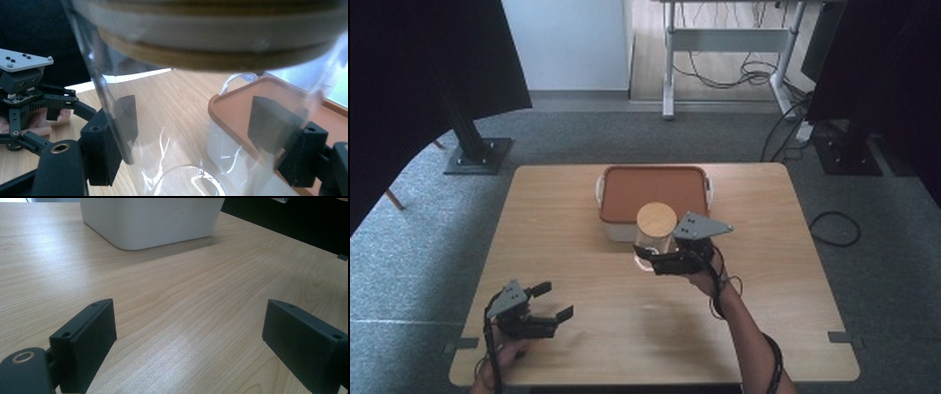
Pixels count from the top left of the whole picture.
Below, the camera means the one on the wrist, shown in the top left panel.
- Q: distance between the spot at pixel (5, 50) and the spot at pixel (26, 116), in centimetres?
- 9.1 cm
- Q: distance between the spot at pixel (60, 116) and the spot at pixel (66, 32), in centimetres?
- 88.9 cm
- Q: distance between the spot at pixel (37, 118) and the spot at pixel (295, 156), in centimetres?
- 35.4 cm
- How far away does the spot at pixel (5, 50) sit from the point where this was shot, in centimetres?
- 24.3 cm
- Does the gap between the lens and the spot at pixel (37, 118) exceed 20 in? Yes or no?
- no
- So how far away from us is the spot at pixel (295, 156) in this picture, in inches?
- 2.9 in
